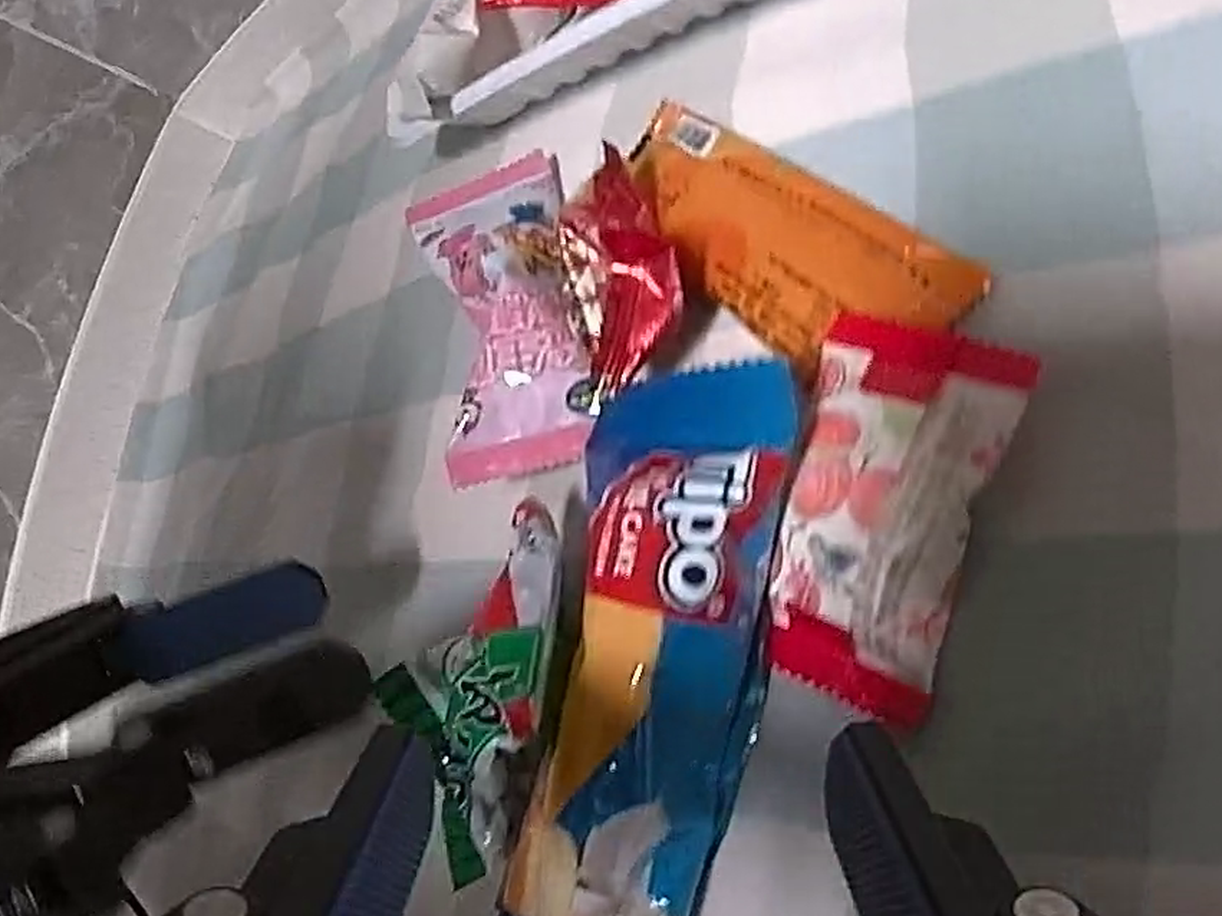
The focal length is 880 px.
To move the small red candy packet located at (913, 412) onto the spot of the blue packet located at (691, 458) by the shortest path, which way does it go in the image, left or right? left
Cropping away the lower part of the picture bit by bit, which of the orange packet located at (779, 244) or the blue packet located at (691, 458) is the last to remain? the orange packet
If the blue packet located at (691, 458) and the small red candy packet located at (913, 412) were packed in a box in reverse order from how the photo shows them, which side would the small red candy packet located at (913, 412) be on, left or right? left
